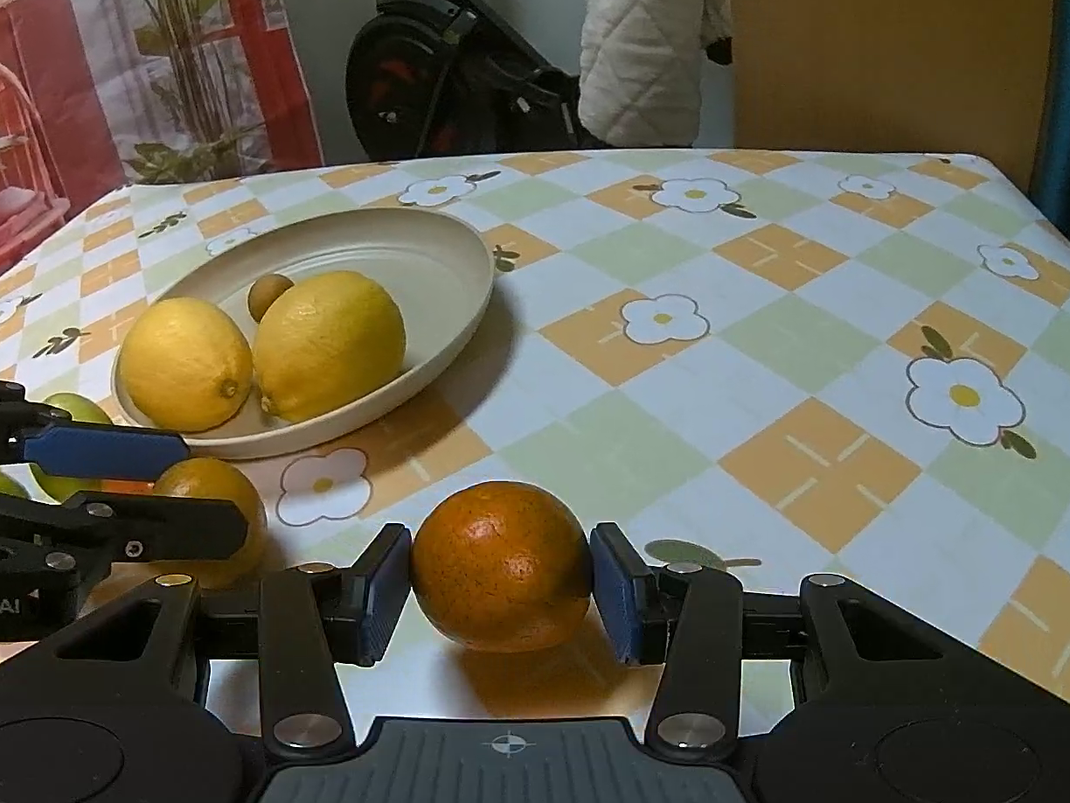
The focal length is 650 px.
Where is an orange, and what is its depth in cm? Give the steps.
Position in the image: (503, 575)
Edge pixels: (501, 481), (501, 652)
Size in the image = 652 - 481 = 171 px
Actual size: about 3.6 cm
Depth = focal length * actual size / size in the image = 650 * 3.6 / 171 = 13.7 cm
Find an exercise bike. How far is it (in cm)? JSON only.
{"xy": [441, 77], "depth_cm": 118.9}
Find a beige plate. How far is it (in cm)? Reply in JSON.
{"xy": [431, 262], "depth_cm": 34.1}
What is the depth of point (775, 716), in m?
0.139
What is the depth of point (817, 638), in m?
0.072
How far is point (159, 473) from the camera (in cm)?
20.8
